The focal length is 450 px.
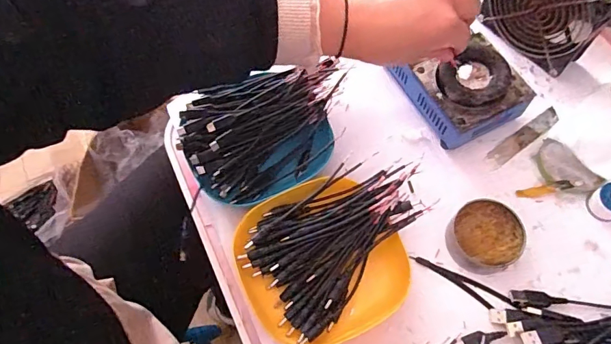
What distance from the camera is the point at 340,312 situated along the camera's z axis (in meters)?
0.389

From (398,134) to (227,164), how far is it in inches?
7.12

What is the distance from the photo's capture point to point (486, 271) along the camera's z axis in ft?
1.350

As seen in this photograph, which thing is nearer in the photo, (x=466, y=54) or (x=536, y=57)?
(x=466, y=54)

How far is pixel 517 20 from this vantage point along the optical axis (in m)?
0.493

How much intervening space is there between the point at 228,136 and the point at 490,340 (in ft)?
0.975

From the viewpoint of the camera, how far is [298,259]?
0.397 meters

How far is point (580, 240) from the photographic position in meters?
0.419

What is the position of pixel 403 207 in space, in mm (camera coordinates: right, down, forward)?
(85, 31, 392)

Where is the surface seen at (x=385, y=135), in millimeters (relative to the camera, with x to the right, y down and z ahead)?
(85, -39, 476)

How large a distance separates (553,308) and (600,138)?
180 mm

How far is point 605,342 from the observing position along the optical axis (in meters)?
0.364

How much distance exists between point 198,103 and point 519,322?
1.174 feet

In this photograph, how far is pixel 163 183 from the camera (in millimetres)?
527

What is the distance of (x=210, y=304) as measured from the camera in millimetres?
857

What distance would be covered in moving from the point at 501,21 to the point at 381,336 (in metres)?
0.369

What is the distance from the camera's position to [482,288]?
403 millimetres

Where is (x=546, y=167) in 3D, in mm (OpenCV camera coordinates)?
(245, -5, 456)

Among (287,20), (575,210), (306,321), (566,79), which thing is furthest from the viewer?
(566,79)

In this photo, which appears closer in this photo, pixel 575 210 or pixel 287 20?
pixel 287 20

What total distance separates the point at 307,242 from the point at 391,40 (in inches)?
7.27

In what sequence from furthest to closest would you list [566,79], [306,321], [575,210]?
[566,79] > [575,210] > [306,321]

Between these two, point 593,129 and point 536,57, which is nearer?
point 593,129
